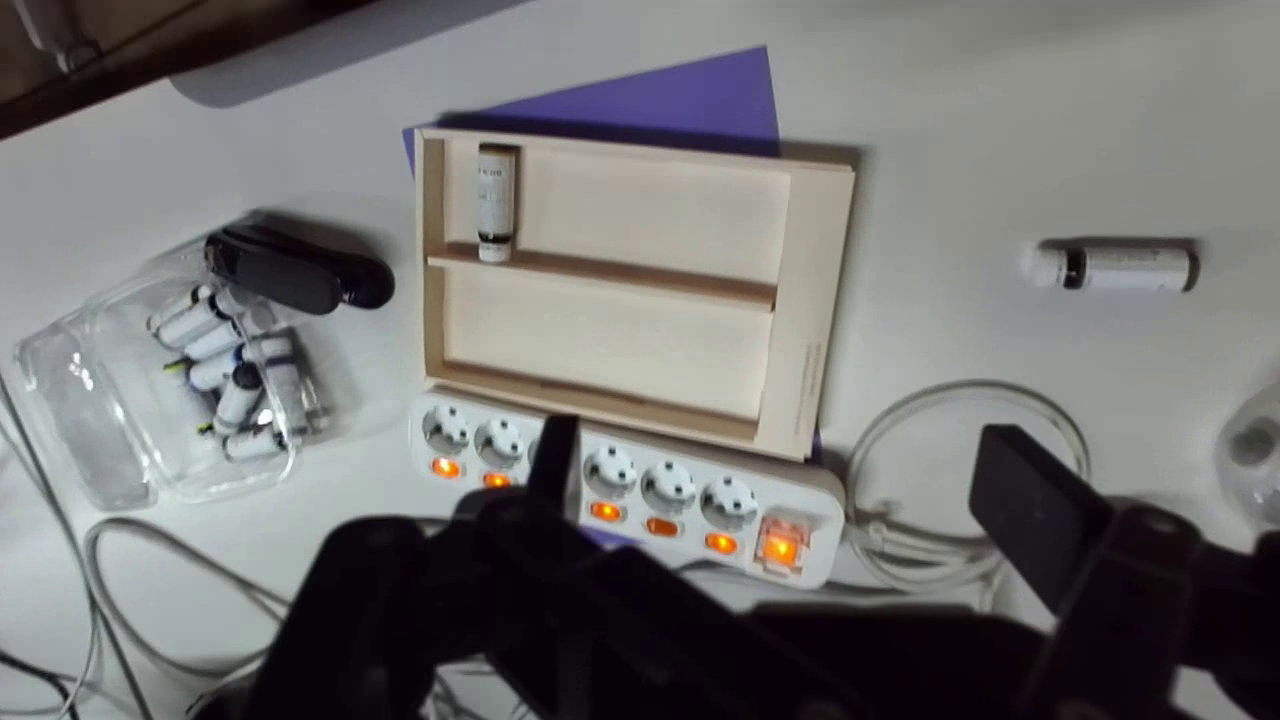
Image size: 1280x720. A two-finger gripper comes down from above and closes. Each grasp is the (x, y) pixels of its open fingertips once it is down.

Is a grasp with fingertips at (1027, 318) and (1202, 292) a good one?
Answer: No

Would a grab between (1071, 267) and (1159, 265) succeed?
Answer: No

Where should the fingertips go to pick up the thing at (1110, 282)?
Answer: [[1107, 304], [1121, 227]]

